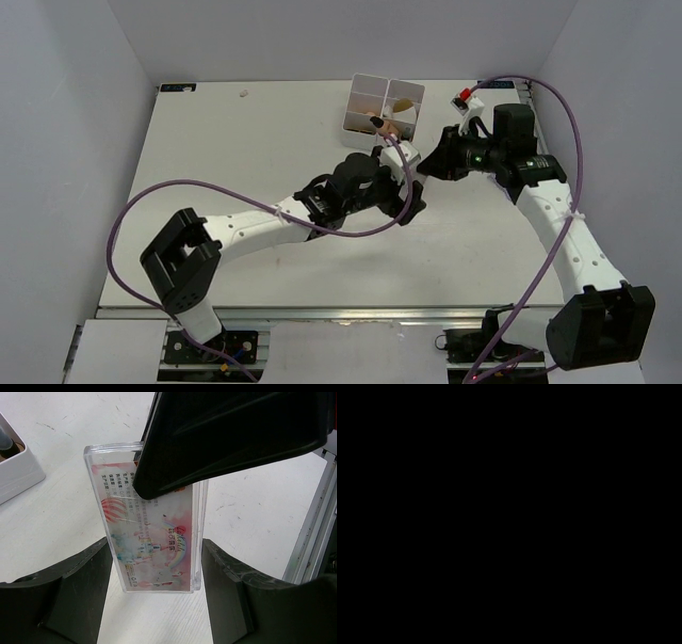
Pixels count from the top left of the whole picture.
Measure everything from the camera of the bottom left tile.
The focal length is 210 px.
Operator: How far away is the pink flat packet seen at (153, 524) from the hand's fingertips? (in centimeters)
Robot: Around 2.9 centimetres, I'd say.
